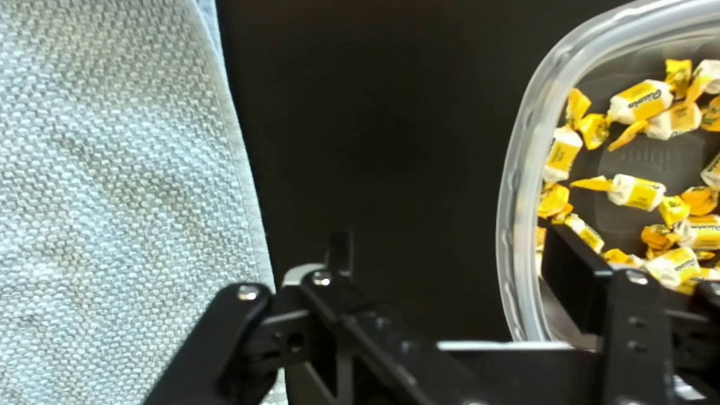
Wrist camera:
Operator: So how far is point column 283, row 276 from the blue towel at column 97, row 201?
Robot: 9.8 cm
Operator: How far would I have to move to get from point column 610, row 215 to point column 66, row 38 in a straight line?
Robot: 27.1 cm
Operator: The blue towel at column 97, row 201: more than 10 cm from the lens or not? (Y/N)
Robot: Y
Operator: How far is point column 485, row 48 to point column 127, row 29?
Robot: 16.0 cm
